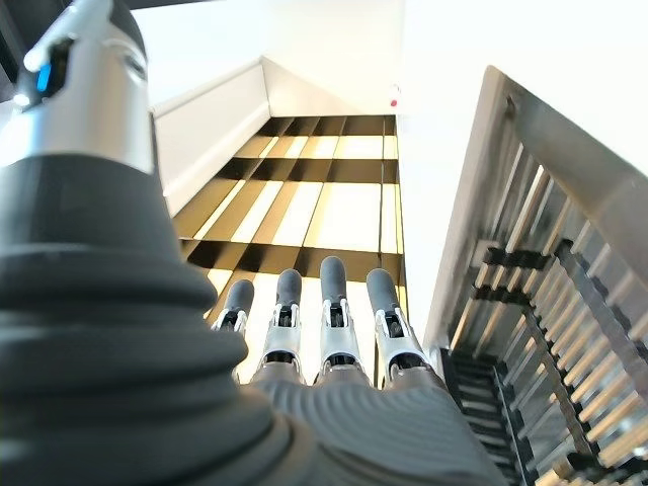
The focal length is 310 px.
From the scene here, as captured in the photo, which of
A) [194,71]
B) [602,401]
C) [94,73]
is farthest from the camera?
[194,71]

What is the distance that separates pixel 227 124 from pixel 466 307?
1.25 metres

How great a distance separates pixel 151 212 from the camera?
5.9cm

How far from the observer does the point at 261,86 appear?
1.73m

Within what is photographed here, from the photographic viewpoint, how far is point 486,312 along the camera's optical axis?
0.39 m

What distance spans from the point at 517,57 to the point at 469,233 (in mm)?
188

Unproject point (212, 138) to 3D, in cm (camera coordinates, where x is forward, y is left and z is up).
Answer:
(127.3, 35.8, 35.6)

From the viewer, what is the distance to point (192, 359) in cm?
5.5

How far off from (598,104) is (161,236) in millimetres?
168

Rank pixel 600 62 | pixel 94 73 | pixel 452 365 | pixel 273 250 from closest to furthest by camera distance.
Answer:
pixel 94 73 < pixel 600 62 < pixel 452 365 < pixel 273 250

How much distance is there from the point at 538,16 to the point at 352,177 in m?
1.05

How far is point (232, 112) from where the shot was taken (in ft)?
4.67

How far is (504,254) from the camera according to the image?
34.0 centimetres

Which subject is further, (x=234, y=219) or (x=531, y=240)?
(x=234, y=219)

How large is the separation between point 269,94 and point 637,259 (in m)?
1.86

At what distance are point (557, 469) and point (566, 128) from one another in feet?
0.67

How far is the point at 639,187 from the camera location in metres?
0.12

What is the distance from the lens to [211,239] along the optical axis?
39.05 inches

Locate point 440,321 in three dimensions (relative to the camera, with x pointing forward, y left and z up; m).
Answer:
(0.440, -0.192, -0.130)

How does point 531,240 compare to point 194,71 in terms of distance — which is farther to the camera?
point 194,71

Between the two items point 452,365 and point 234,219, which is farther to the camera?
point 234,219

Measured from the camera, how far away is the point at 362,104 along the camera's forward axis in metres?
1.66

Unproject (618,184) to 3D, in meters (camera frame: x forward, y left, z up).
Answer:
(0.138, -0.137, 0.018)
